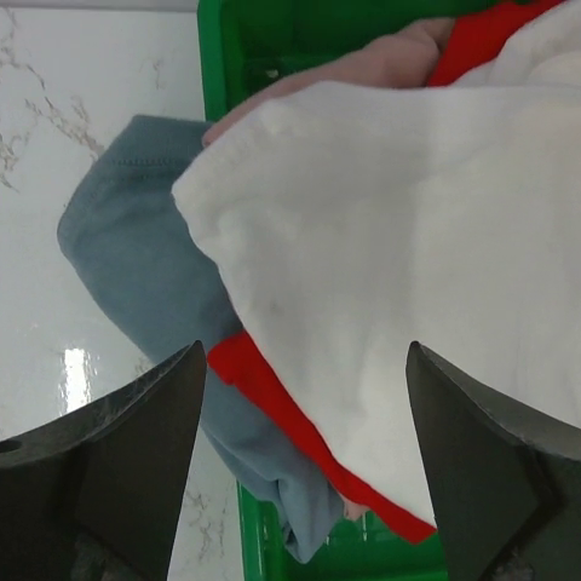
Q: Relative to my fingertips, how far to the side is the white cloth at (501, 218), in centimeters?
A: 9.4 centimeters right to line up with the white cloth at (501, 218).
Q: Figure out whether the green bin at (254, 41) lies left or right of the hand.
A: Confirmed: left.
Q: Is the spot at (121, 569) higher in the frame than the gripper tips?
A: No.
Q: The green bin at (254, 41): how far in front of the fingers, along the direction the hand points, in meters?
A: Around 0.202 meters forward.
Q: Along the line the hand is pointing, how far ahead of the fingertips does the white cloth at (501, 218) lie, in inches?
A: Approx. 3.6 inches.
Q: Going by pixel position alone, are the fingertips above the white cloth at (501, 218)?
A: No.
